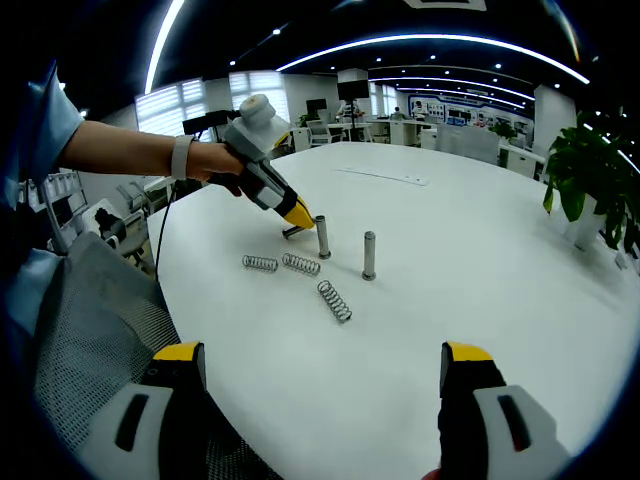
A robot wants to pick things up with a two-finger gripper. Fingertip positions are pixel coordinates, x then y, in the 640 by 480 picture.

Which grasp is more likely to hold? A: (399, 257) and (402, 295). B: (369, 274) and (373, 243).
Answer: B

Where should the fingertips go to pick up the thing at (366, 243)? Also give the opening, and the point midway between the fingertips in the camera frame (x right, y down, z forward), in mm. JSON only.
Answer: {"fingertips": [[356, 267], [381, 247]], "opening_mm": 46, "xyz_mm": [51, 11, 234]}

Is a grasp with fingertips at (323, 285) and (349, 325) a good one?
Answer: Yes

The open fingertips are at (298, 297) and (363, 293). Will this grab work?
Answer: No

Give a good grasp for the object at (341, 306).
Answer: [[320, 278], [355, 334]]

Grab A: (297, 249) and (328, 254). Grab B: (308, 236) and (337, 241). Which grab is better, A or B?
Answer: B

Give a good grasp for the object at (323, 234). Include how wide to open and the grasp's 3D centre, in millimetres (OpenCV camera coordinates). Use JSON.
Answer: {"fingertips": [[310, 240], [335, 236]], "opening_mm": 33, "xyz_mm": [-2, -12, 276]}

